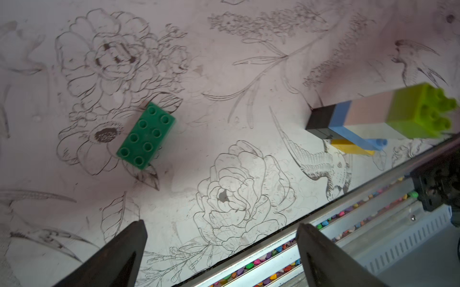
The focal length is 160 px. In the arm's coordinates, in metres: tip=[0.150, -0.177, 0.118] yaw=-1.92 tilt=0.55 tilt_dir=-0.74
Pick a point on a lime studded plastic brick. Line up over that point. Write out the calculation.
Lime studded plastic brick: at (139, 146)
Where the gripper would land: (202, 187)
Error right in the image ≈ -0.067 m
Error up in the image ≈ 0.048 m
Image right, in the arm's axes = (cos(yaw), sin(yaw)) = (cos(-1.92), sin(-1.92)) = (-0.342, -0.940)
Image up, in the arm's axes = (-sin(yaw), cos(yaw)) = (0.940, -0.342)
Move = error right × image right + error up × image up = -0.067 × (-0.342, -0.940) + 0.048 × (0.940, -0.342) = (0.068, 0.047) m
Target = tip + move = (0.150, -0.177) + (0.068, 0.047) = (0.218, -0.130) m
Length of the move = √(0.068² + 0.047²) = 0.083 m
Lined up before moving (within 0.02 m)? 0.083 ≥ 0.02, so no
